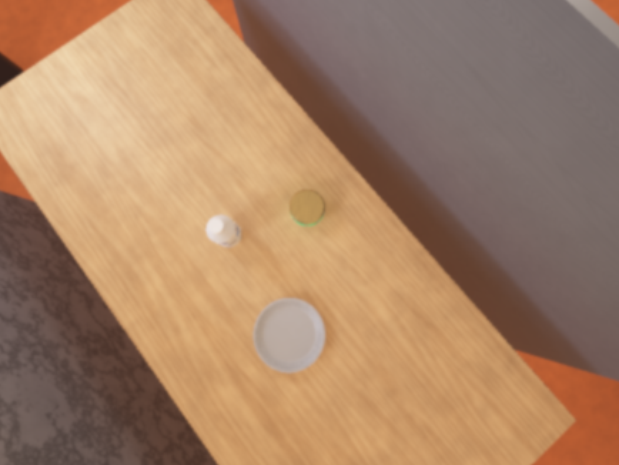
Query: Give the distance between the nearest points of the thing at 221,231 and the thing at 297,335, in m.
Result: roughly 0.161 metres
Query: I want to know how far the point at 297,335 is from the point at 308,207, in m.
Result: roughly 0.295 metres
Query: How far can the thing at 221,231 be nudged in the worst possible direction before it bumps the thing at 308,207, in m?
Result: roughly 0.124 metres
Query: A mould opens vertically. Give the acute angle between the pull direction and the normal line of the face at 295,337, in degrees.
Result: roughly 0 deg
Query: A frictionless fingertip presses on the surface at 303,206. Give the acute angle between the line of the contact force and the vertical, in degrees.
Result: roughly 0 deg
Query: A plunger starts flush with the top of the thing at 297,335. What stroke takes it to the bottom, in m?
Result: roughly 0.012 metres
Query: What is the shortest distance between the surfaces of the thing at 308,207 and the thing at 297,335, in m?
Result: roughly 0.171 metres
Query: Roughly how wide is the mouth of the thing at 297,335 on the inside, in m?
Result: roughly 0.154 metres
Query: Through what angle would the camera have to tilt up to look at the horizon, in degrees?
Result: roughly 81 deg
